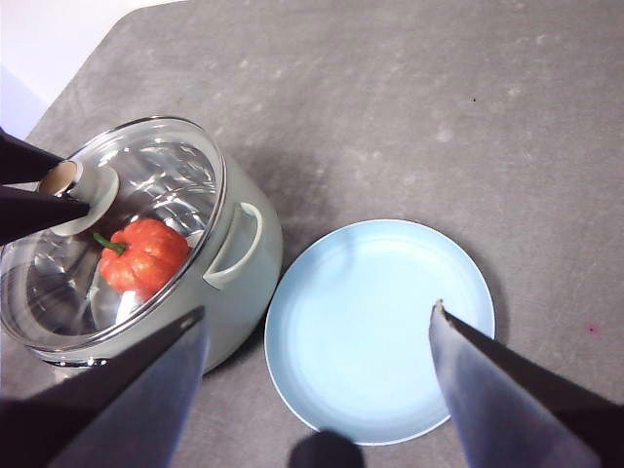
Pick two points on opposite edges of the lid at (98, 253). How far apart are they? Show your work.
Physical span ≈ 23.0 cm
Opposite edges: (31, 346), (193, 124)
Span in pixels = √((193 - 31)² + (346 - 124)²) = 275 px
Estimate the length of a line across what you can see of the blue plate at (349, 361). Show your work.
Physical span ≈ 19.4 cm
Opposite edges: (321, 428), (430, 229)
Span in pixels = √((430 - 321)² + (428 - 229)²) = 227 px
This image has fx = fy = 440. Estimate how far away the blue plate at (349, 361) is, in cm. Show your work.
Depth = focal length × physical span / span in pixels = 440 × 19.4 / 227 = 37.6 cm
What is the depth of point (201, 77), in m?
0.714
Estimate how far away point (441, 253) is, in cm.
39.7
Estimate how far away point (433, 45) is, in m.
0.559
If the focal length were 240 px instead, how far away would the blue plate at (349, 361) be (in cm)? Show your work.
Depth = focal length × physical span / span in pixels = 240 × 19.4 / 227 = 20.5 cm
